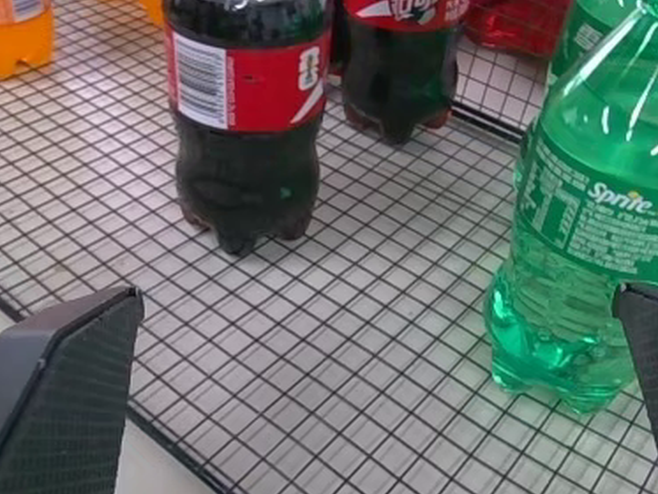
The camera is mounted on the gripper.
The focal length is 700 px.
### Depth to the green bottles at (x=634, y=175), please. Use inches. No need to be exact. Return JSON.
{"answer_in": 8}

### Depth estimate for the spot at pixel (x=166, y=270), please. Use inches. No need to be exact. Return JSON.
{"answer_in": 12}

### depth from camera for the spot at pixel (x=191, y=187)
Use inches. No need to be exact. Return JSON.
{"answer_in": 11}

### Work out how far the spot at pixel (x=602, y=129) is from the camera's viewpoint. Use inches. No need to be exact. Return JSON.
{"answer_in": 8}

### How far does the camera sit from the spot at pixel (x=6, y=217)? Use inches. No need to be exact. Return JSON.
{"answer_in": 12}

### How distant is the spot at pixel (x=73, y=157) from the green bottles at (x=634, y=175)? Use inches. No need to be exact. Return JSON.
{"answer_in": 10}

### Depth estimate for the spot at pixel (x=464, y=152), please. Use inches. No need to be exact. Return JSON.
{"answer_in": 15}

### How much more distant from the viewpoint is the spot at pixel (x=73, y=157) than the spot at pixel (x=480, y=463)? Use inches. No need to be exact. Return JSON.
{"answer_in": 4}

